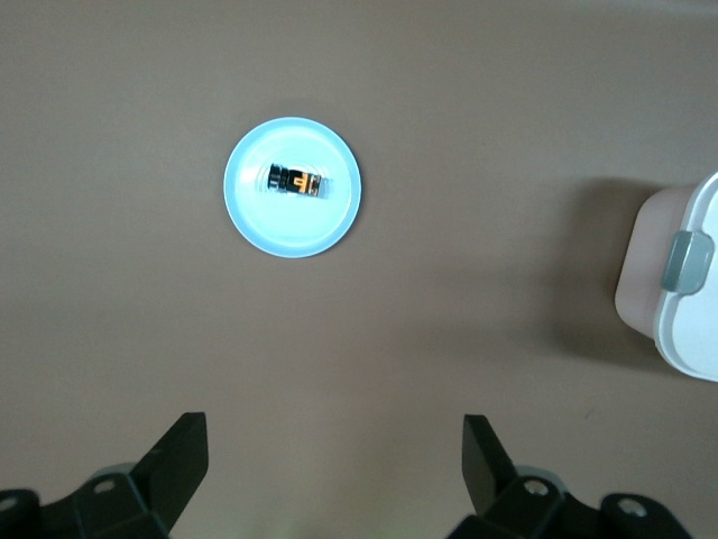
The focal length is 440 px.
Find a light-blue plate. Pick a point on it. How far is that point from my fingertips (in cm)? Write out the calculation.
Where the fingertips would meet: at (335, 438), depth ≈ 16.4 cm
Light-blue plate: at (290, 225), depth ≈ 60.1 cm
Forward = object depth - fingertip depth = 60.1 - 16.4 = 43.7 cm
Right of the fingertips ≈ -9.0 cm
Down from the fingertips ≈ -13.0 cm
Distance = √(forward² + right² + down²) = √(43.7² + (-9.0)² + (-13.0)²) = 46.5 cm
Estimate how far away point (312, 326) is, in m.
0.626
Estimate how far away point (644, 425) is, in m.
0.634
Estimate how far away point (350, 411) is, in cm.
64.4
